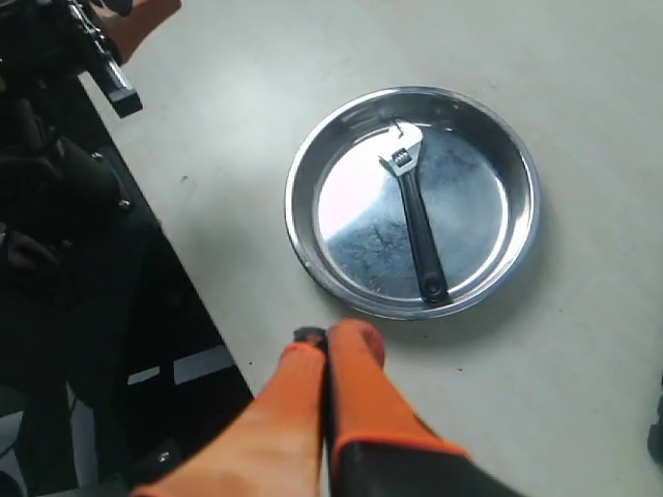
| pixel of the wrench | <414, 217> |
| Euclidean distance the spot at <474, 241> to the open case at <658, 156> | Open case not found |
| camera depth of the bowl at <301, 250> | 0.483 meters |
